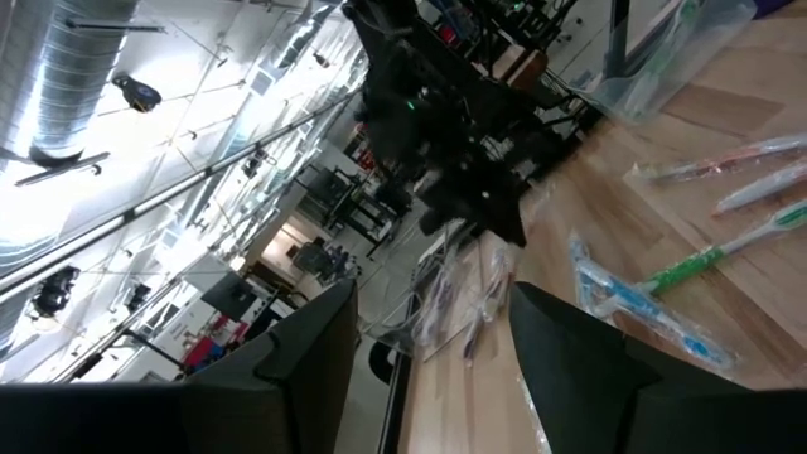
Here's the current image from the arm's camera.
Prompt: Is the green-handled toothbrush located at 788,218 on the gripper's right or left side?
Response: right

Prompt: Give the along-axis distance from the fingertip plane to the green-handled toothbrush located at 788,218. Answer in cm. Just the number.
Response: 17.1

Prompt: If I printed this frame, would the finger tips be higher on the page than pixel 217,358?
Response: yes

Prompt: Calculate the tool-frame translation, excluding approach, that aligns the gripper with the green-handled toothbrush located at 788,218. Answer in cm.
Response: 25.4 to the right; 3.2 down

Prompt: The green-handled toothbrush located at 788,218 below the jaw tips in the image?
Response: no

